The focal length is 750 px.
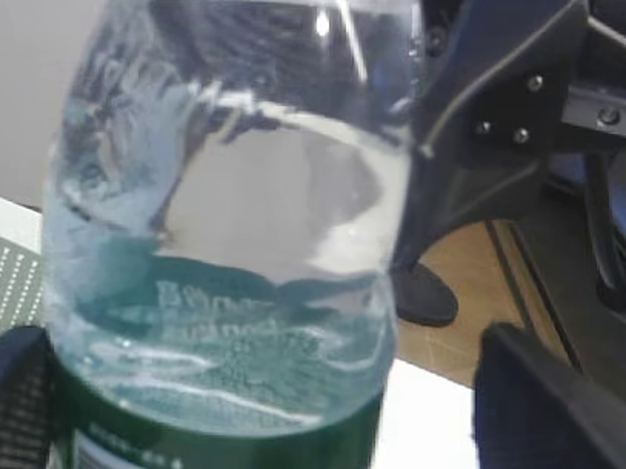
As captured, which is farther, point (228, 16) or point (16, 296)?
point (16, 296)

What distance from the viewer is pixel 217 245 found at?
9.9 cm

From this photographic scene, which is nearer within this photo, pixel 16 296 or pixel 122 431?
pixel 122 431

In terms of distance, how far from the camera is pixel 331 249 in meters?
0.103

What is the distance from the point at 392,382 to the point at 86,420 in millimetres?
694

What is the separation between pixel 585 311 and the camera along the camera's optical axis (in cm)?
348.8

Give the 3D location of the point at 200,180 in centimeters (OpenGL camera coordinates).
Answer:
(-1.4, 0.7, -9.6)

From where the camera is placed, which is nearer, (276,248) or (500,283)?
(276,248)

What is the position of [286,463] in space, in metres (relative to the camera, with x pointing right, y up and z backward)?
(-0.004, -0.031, -0.105)

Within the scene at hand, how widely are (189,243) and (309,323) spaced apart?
2.0cm

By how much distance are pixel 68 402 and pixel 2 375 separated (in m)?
0.012

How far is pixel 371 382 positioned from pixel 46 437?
0.049 meters

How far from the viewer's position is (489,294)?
331.8 centimetres

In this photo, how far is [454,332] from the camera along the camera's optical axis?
290.8cm

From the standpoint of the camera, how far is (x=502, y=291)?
11.162 ft

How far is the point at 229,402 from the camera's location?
4.03 inches

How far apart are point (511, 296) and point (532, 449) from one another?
3.395m

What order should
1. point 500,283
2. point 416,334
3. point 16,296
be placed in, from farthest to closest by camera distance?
point 500,283 > point 416,334 > point 16,296

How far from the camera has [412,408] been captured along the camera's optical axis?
756 millimetres

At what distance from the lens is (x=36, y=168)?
1945mm

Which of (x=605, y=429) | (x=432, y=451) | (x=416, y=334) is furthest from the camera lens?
(x=416, y=334)

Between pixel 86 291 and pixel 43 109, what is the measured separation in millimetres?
1907

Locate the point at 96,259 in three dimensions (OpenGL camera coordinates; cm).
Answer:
(-2.9, -0.3, -10.1)
